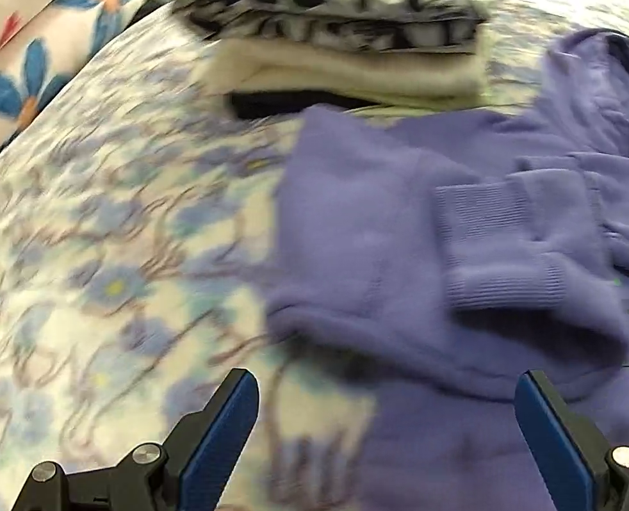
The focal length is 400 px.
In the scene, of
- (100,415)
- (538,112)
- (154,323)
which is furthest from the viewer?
(538,112)

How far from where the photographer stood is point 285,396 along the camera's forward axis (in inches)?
7.56

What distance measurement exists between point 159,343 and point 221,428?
146 mm

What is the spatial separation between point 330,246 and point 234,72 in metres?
0.272

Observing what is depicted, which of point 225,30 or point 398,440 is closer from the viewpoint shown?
point 398,440

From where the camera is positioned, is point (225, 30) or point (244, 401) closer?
point (244, 401)

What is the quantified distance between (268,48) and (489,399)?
337mm

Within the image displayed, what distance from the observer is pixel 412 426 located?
15.8 centimetres

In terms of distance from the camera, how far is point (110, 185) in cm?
33.5

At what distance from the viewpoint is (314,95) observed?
371 mm

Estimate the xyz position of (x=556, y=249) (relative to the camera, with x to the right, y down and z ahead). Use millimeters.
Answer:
(126, -4, 179)

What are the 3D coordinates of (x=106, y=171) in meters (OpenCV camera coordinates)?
(-0.213, -0.084, 0.352)

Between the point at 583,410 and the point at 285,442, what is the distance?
148 mm

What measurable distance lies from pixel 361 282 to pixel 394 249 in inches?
1.11

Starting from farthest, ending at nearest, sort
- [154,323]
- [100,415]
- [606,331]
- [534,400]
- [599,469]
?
[154,323]
[100,415]
[606,331]
[534,400]
[599,469]

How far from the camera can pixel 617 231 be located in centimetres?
21.5

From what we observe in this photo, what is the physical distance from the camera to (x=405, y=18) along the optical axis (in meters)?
0.285

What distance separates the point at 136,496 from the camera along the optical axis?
0.062m

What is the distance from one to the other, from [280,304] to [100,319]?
0.146 meters

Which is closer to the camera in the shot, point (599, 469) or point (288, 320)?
point (599, 469)

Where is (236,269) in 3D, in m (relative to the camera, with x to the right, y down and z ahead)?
(-0.050, 0.009, 0.251)

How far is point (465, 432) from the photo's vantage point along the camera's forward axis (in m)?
0.153

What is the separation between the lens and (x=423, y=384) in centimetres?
16.6
